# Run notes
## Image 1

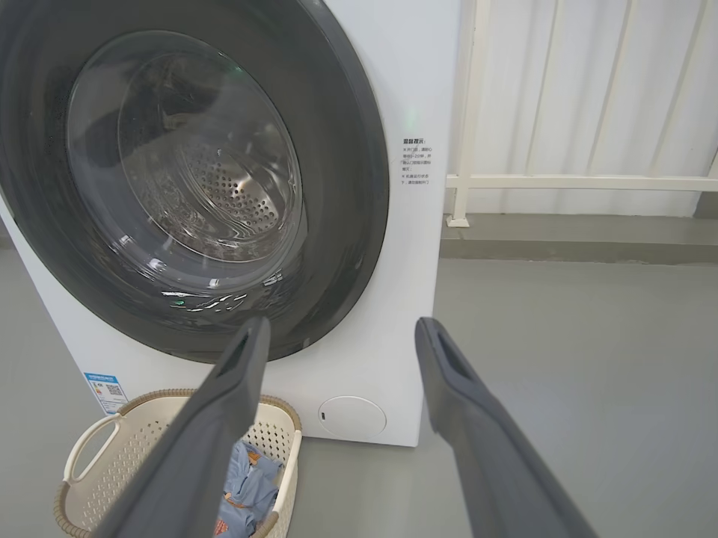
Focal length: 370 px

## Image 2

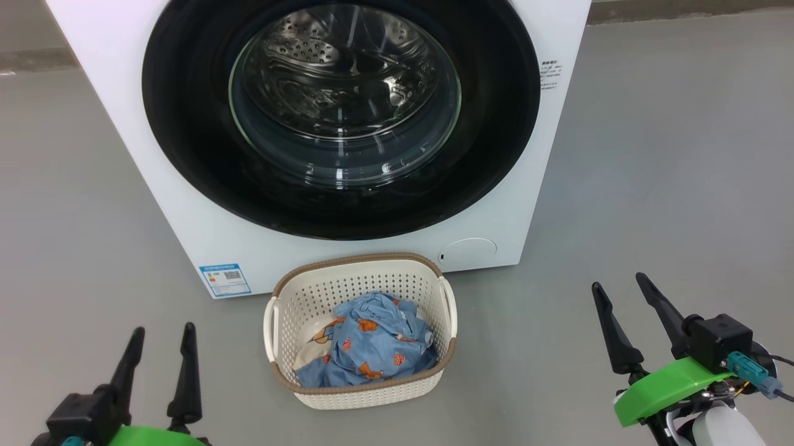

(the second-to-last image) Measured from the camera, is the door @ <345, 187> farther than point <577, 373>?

no

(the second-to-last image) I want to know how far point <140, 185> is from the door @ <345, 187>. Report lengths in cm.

29.5 centimetres

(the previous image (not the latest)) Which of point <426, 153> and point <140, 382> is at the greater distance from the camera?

point <140, 382>

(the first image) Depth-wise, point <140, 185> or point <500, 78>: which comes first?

point <140, 185>

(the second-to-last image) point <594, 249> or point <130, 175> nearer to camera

point <130, 175>

